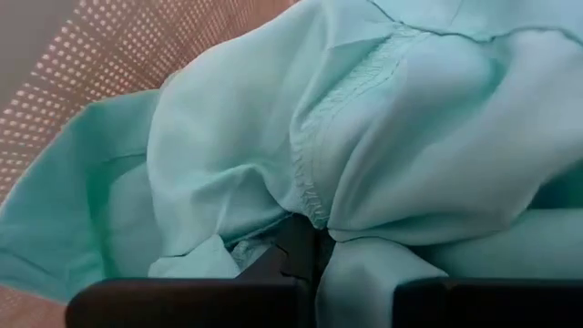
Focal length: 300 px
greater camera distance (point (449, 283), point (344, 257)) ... Point (344, 257)
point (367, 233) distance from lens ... 3.2 inches
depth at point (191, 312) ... 1.4 inches
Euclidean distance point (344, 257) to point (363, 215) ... 0.6 inches
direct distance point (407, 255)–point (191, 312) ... 2.0 inches
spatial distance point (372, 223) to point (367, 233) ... 0.2 inches
